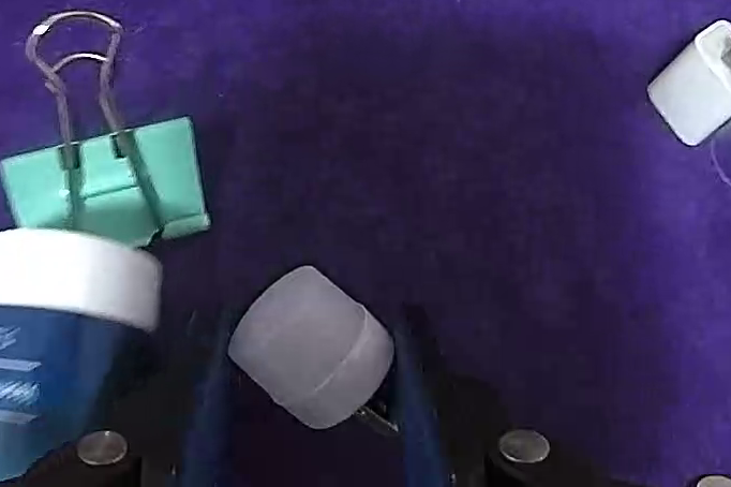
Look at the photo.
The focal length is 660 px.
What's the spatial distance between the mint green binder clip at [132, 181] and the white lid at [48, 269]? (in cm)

Around 3.4 cm

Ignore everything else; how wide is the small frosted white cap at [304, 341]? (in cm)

Around 2.7 cm

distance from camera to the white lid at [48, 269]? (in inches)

Around 4.1 in

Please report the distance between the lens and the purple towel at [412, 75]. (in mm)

Around 179 mm

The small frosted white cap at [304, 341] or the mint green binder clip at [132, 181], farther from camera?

The mint green binder clip

